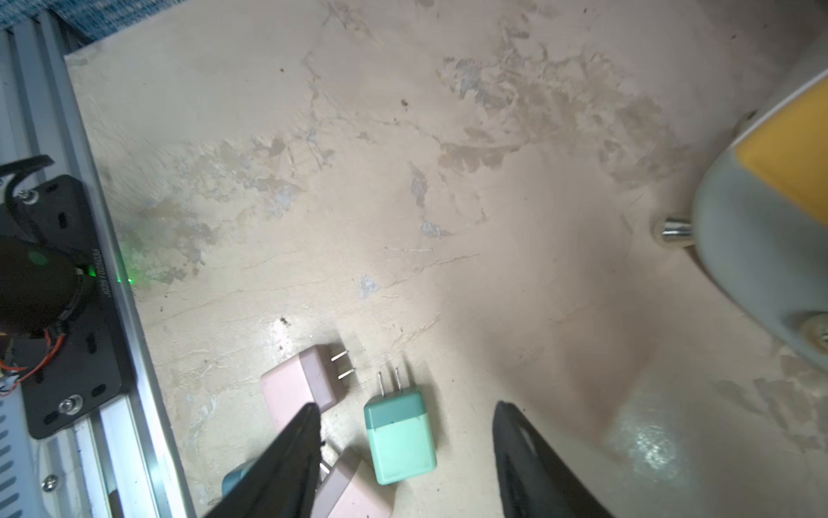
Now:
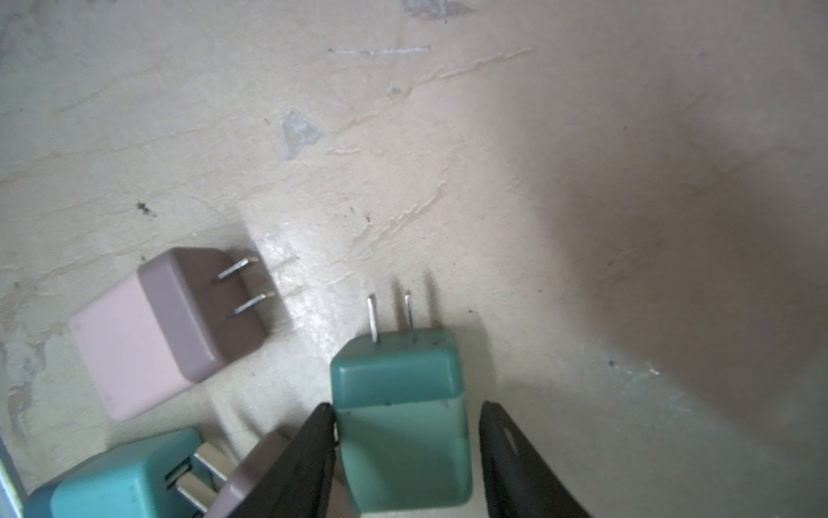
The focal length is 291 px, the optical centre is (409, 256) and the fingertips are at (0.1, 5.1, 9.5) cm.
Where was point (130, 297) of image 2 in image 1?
[294, 368]
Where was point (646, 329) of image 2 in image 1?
[539, 392]
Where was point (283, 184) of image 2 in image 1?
[359, 311]
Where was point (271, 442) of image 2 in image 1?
[348, 452]
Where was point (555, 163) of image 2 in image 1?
[492, 306]
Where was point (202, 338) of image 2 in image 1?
[327, 390]
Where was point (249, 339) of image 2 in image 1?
[341, 393]
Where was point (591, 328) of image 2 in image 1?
[513, 390]
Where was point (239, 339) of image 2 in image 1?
[339, 392]
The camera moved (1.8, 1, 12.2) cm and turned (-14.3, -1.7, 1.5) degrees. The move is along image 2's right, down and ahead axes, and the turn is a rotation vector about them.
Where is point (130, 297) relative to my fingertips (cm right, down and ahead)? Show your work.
In image 1: (294, 368)
Lens distortion: small
Corrected for the turn = (294, 368) rotated by (14.3, 1.7, -1.5) degrees = (312, 292)
Disparity in x = 312 - 130 = 182 px
Pixels from centre = 312 - 409 = -97 px
Depth = (focal length · move right - pixels from centre · move ahead) / disparity = (291 · 1.8 - (-97) · 12.2) / 182 = (523.8 - (-1183.4)) / 182 = 1707.2 / 182 = 9.4 cm
Right of the camera = (x - centre x) · depth / focal length = (130 - 409) · 9.4 / 291 = -9.0 cm
Down from the camera = (y - centre y) · depth / focal length = (297 - 256) · 9.4 / 291 = 1.3 cm
Offset = (right, down, depth) - fingertips = (-9.0, 1.3, 9.4) - (0.1, 5.1, 9.5) = (-9.1, -3.8, -0.1) cm
Between the fingers? no
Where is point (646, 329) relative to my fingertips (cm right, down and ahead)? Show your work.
In image 1: (539, 392)
Lens distortion: small
Corrected for the turn = (539, 392) rotated by (14.3, 1.7, -1.5) degrees = (541, 309)
Disparity in x = 541 - 646 = -105 px
Pixels from centre = 541 - 409 = 132 px
Depth = (focal length · move right - pixels from centre · move ahead) / disparity = (291 · 1.8 - 132 · 12.2) / (-105) = (523.8 - 1610.4) / (-105) = -1086.6 / (-105) = 10.3 cm
Right of the camera ≈ 8.4 cm
Down from the camera ≈ 2.4 cm
Offset = (right, down, depth) - fingertips = (8.4, 2.4, 10.3) - (0.1, 5.1, 9.5) = (8.3, -2.7, 0.8) cm
Between the fingers? no
